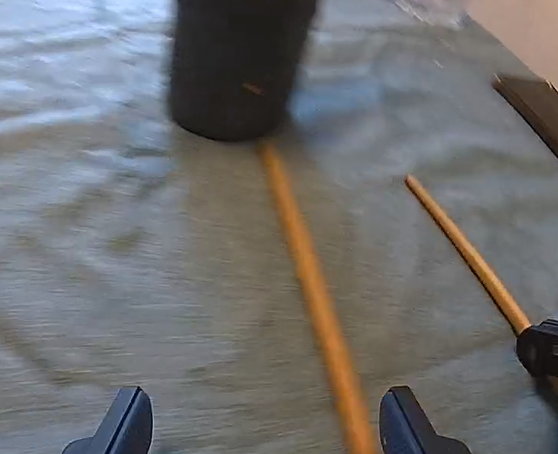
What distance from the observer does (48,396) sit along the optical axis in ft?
0.467

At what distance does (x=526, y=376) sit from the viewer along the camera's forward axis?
0.603ft

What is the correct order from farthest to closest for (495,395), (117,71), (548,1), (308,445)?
1. (548,1)
2. (117,71)
3. (495,395)
4. (308,445)

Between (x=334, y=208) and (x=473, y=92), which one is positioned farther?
(x=473, y=92)

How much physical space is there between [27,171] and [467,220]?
23.3 centimetres

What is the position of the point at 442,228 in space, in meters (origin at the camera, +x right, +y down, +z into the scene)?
(0.085, 0.000, 0.238)

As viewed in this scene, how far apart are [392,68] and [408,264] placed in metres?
0.205

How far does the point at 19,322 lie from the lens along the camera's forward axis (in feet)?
0.521

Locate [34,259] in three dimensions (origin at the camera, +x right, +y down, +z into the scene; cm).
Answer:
(-10.2, 1.2, 17.9)

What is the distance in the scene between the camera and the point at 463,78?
37.9 centimetres

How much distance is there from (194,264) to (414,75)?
25.7cm

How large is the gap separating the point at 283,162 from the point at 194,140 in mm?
49

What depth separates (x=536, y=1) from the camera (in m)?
0.553

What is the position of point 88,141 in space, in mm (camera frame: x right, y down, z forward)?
(-100, -47, 234)

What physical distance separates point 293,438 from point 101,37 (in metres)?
0.307

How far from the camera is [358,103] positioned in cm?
30.7

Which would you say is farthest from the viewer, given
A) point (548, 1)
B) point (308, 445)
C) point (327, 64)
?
point (548, 1)

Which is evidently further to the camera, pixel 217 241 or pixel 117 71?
pixel 117 71

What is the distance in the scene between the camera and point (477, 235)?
0.790ft

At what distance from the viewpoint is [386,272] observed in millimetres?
210

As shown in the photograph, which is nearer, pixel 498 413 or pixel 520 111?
pixel 498 413

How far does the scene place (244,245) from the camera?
20.6 centimetres

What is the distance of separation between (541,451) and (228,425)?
13.1cm
